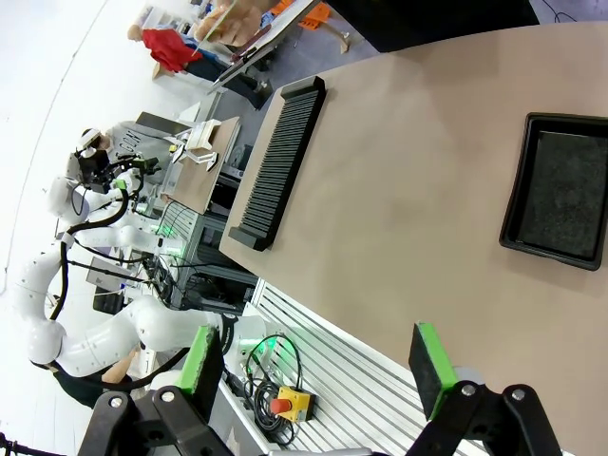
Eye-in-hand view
the spot at <279, 185> vs the spot at <50, 155> closest - The spot at <279, 185>
the spot at <187, 241> or the spot at <48, 73> farther away - The spot at <48, 73>
camera depth of the spot at <240, 322> - 1.002 m
the spot at <250, 257> depth value - 0.934 m
